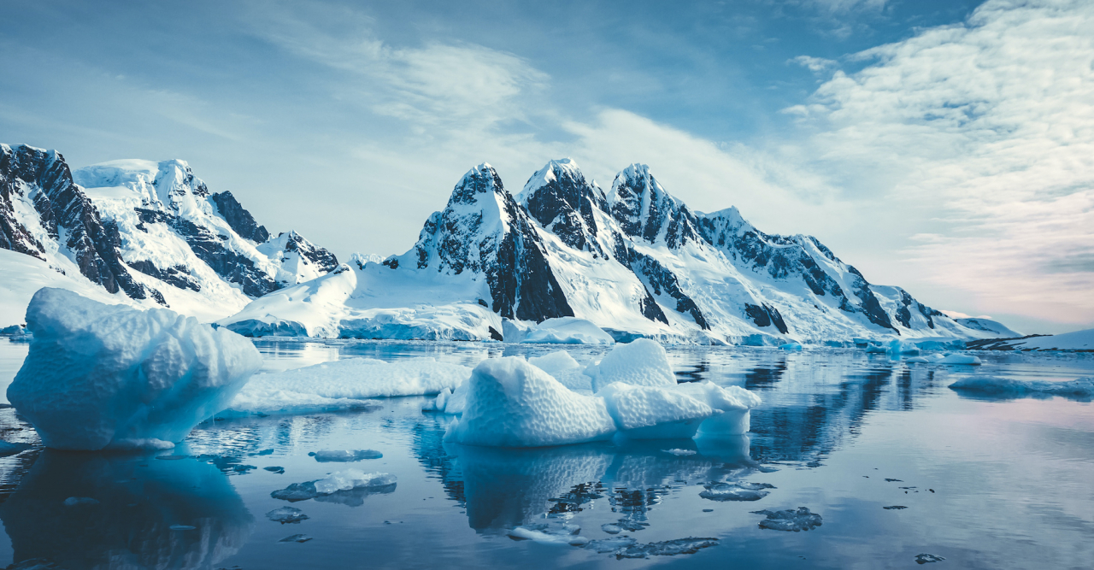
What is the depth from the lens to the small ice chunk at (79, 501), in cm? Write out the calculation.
Edges: (63, 502), (98, 500)
True span across the line of sight ≈ 36.9 cm
Apparent span = √((98 - 63)² + (502 - 500)²) = 35 px
Focal length ≈ 650 px
Depth = focal length · true span / apparent span = 650 · 36.9 / 35 = 685.3 cm
